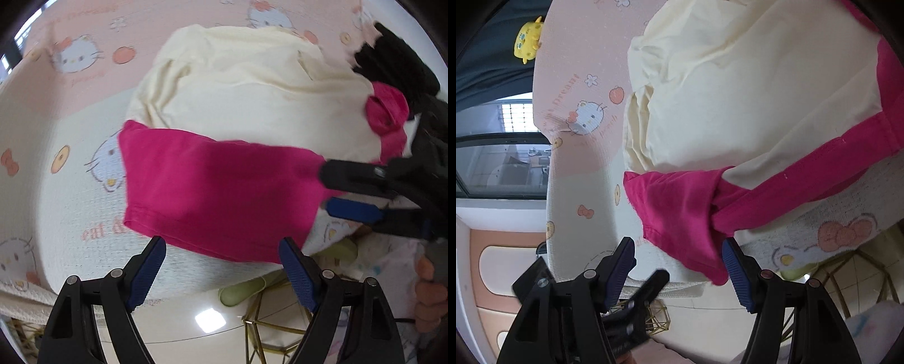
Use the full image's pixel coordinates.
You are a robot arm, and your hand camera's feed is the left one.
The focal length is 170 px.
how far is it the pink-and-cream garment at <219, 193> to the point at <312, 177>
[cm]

They're about 8.2 cm apart.

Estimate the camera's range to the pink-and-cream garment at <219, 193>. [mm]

The camera is 150 mm from the pink-and-cream garment at <219, 193>.

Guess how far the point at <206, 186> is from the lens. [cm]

15.1 cm from the camera.

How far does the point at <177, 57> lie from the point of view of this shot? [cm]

Around 27.0 cm.

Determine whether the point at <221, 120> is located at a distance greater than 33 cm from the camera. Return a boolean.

false

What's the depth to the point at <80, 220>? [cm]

The point at <80, 220> sits about 16.5 cm away.

